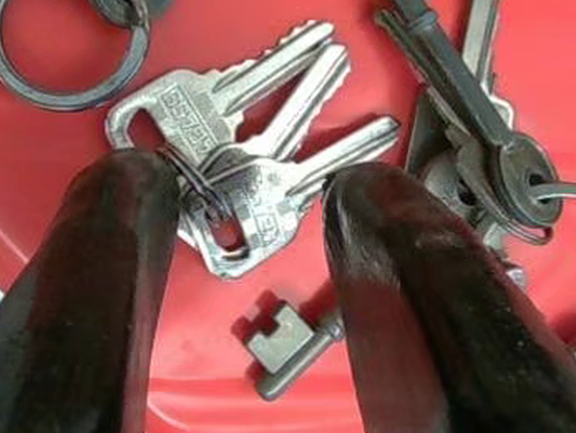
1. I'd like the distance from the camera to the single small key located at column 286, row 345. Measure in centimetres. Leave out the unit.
13.0
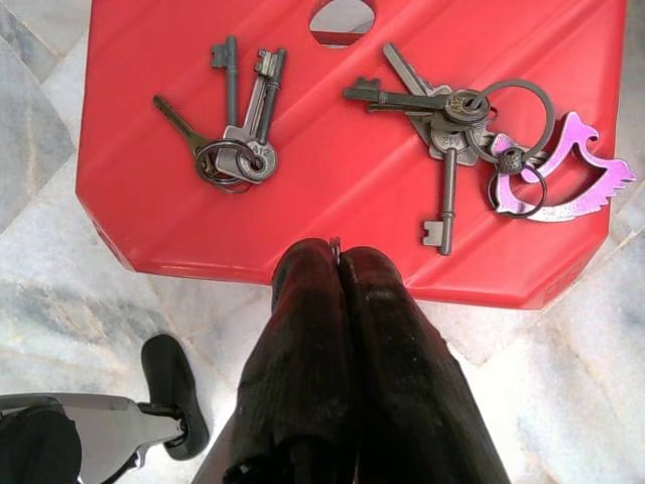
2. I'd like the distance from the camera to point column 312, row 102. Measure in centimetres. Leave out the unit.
20.4
